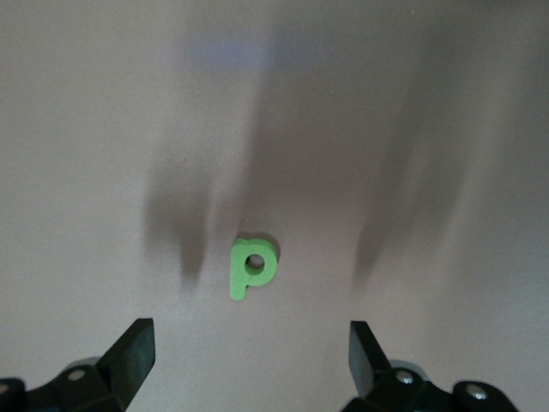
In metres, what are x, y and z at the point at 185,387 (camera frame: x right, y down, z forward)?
(-0.056, 0.110, 0.201)

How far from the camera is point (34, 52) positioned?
151mm

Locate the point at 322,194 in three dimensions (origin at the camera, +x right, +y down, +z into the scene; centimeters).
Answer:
(2.4, -0.7, 17.3)

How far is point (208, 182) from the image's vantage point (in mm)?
169

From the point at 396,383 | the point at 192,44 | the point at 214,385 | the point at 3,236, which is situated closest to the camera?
the point at 396,383

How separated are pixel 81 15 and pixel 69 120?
4.8 centimetres

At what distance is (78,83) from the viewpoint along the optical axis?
0.509 ft

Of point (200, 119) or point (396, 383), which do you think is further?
point (200, 119)

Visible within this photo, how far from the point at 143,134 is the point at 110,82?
27mm

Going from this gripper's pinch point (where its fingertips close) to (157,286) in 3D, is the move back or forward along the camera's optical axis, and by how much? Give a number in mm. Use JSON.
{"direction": "forward", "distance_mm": 19}

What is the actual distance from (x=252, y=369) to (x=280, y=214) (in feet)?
0.32

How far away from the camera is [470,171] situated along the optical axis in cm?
17.2

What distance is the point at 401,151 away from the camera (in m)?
0.17

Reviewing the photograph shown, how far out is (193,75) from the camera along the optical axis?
0.511 ft

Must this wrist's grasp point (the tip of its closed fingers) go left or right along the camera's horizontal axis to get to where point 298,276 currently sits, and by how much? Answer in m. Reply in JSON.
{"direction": "right", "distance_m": 0.023}

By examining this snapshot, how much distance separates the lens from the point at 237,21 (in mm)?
150

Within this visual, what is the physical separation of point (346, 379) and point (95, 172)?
187 mm

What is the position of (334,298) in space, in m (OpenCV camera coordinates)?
(0.033, 0.052, 0.189)

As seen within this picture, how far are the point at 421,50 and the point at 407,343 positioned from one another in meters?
0.16

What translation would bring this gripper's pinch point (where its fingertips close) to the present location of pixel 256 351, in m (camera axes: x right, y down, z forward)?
(-0.001, 0.026, 0.032)

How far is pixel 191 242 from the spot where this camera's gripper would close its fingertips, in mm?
55

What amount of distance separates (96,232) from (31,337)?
0.08 metres

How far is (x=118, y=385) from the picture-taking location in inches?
4.55

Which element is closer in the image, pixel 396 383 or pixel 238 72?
pixel 396 383

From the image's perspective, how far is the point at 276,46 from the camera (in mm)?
154

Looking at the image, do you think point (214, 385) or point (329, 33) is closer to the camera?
point (329, 33)

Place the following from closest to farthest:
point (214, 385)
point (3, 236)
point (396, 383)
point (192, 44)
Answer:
point (396, 383) < point (192, 44) < point (3, 236) < point (214, 385)
